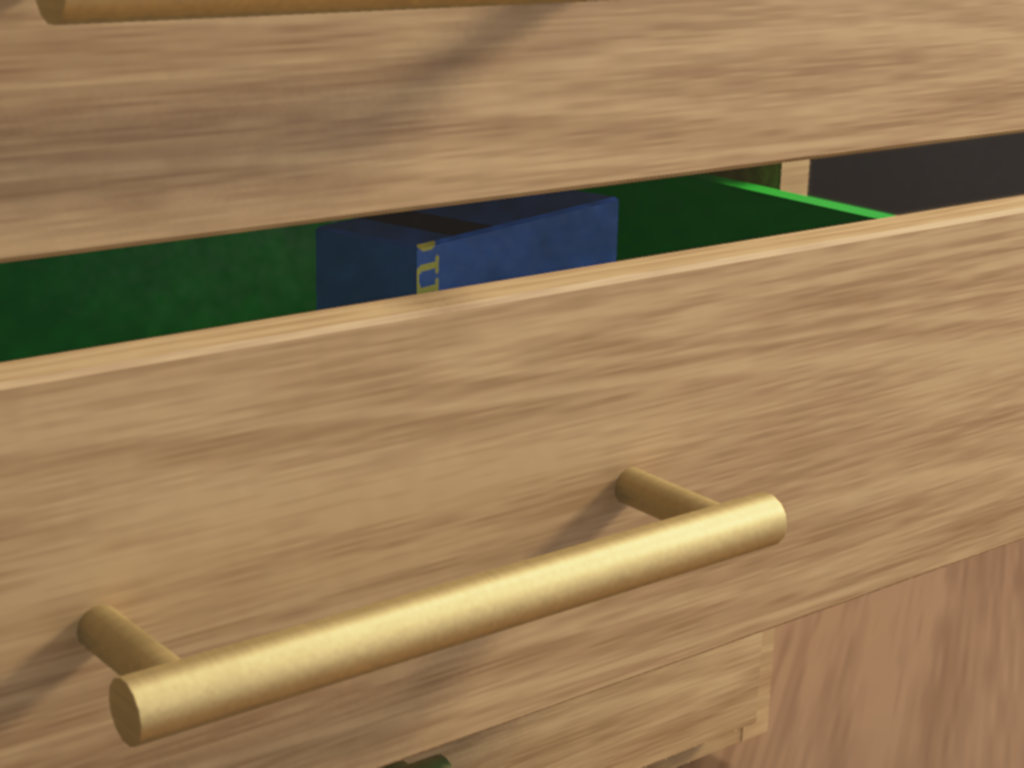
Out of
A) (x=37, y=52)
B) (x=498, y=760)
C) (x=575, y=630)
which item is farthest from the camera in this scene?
(x=498, y=760)

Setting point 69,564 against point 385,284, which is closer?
point 69,564

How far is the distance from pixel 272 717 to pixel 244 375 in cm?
6.7

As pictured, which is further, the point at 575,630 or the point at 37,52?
the point at 575,630

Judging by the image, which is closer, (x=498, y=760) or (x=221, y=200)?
(x=221, y=200)

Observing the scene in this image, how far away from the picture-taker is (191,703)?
0.265 m

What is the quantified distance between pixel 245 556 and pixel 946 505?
0.665 ft

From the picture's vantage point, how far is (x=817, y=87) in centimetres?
39.0

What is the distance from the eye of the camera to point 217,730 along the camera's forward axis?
0.314m

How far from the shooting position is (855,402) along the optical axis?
0.405m

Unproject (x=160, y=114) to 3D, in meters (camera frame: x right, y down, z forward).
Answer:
(-0.059, -0.045, 0.292)

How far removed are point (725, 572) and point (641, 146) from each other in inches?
3.87

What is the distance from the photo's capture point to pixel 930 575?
0.746 meters

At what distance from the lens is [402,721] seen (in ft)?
1.119

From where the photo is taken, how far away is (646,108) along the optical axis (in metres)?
0.360

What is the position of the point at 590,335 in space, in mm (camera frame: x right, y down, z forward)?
(16, -10, 347)

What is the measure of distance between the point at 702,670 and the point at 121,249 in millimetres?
225

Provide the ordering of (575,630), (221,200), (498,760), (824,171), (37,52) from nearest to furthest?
(37,52) < (221,200) < (575,630) < (498,760) < (824,171)

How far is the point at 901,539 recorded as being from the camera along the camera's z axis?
429 millimetres

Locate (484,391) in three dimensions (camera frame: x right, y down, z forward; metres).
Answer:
(-0.005, 0.001, 0.333)

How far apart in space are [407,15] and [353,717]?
0.132 m

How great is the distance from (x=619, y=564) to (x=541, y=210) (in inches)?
4.89

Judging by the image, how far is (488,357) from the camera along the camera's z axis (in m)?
0.332
